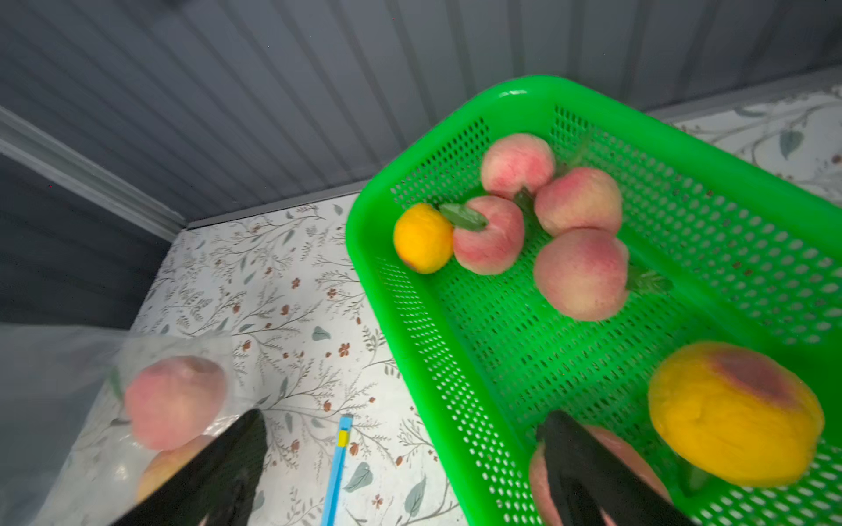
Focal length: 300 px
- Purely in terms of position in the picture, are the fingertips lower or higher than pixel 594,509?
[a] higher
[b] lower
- a
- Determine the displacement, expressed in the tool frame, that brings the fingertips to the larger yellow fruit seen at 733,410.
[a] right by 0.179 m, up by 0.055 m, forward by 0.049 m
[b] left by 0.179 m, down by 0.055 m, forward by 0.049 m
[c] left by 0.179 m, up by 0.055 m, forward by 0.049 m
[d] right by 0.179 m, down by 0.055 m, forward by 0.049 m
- d
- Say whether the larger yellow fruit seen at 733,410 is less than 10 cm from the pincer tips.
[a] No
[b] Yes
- a
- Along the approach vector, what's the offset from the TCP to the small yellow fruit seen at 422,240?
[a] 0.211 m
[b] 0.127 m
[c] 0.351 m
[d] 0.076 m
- a
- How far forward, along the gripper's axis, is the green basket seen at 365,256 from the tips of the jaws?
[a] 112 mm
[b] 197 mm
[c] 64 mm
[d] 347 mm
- b
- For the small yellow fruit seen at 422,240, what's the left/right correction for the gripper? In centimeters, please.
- right by 1.2 cm
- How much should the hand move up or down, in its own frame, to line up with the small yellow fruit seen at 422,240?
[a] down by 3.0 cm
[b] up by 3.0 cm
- a
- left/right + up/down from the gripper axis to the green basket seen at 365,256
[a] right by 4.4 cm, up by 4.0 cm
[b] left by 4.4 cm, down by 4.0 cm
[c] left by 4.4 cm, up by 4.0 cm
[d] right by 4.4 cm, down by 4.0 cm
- b
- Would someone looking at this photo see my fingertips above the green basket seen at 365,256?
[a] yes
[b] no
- b
